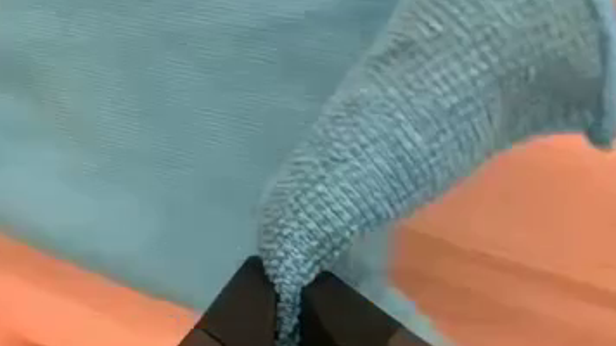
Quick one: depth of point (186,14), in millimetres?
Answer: 204 mm
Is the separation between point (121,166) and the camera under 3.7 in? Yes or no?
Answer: no
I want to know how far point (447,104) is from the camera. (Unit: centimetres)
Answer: 11.1 cm
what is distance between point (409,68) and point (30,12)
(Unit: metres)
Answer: 0.171 m
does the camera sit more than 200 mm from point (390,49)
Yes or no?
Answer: no
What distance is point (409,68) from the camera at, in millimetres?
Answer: 112 mm
